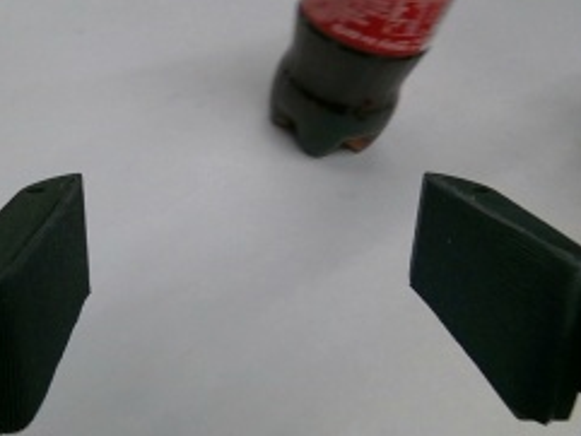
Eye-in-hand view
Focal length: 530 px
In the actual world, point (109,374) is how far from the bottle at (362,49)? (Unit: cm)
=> Roughly 16.5 centimeters.
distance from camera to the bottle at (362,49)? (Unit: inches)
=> The bottle at (362,49) sits about 8.9 inches away.
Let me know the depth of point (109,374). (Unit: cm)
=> That's 17.5 centimeters.
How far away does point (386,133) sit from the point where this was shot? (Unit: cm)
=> The depth is 30.0 centimeters.
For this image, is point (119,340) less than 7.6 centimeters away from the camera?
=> No
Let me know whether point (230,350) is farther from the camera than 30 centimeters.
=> No
